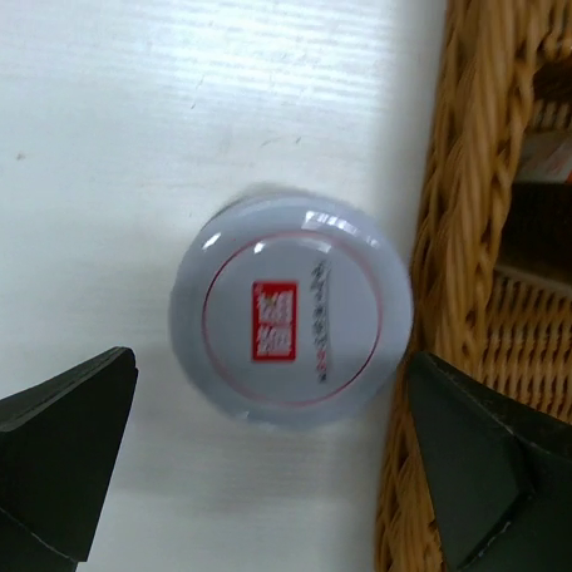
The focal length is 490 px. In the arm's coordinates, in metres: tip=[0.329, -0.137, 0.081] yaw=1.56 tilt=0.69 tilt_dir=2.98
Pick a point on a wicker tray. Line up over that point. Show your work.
Wicker tray: at (542, 63)
Where the gripper would land: (268, 361)
Error right in the image ≈ 0.088 m
Error up in the image ≈ 0.090 m
Image right, in the arm's axes = (cos(yaw), sin(yaw)) = (cos(1.56), sin(1.56)) = (0.011, 1.000)
Image up, in the arm's axes = (-sin(yaw), cos(yaw)) = (-1.000, 0.011)
Move = error right × image right + error up × image up = 0.088 × (0.011, 1.000) + 0.090 × (-1.000, 0.011) = (-0.089, 0.089) m
New position = tip + move = (0.329, -0.137) + (-0.089, 0.089) = (0.240, -0.048) m
Length of the move = √((-0.089)² + 0.089²) = 0.126 m
Lined up before the move (within 0.02 m)? 0.126 ≥ 0.02, so no
